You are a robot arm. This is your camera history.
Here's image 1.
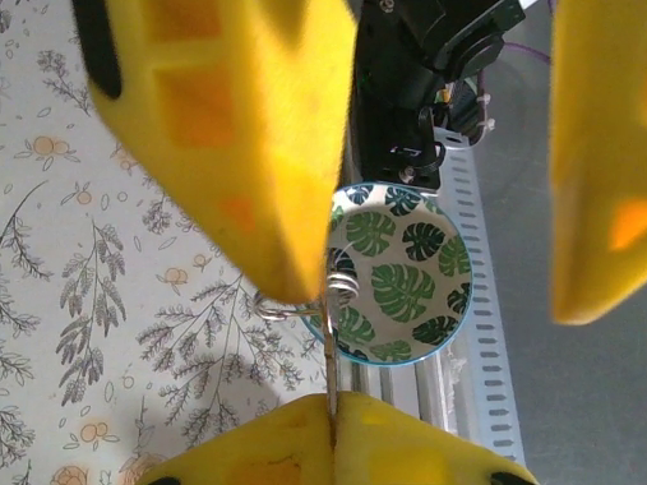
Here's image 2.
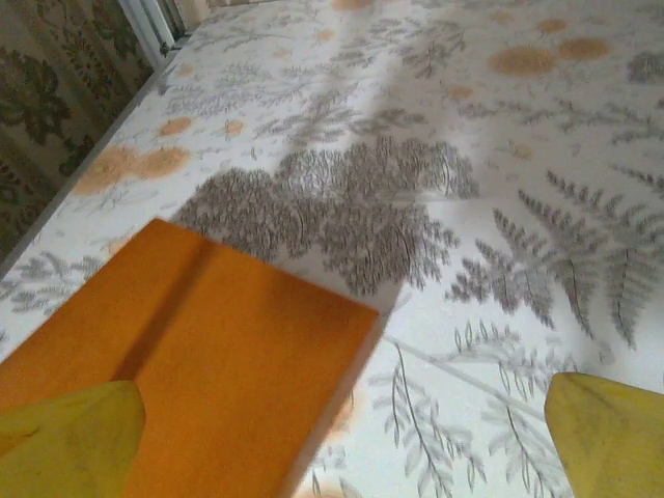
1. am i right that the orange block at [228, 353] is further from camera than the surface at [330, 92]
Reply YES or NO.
NO
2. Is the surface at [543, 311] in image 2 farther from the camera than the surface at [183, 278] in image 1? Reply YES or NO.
NO
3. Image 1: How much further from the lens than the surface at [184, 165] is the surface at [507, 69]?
roughly 0.459 m
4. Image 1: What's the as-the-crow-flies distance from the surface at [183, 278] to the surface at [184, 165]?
roughly 0.266 m
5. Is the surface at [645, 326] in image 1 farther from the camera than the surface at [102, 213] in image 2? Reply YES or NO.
YES
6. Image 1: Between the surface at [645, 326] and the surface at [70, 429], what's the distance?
roughly 0.493 m
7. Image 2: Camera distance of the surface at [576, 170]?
roughly 0.196 m
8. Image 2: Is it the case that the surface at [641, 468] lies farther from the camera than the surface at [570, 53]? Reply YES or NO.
NO
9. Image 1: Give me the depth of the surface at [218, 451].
roughly 0.069 m
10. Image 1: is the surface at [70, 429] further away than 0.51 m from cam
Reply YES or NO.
NO
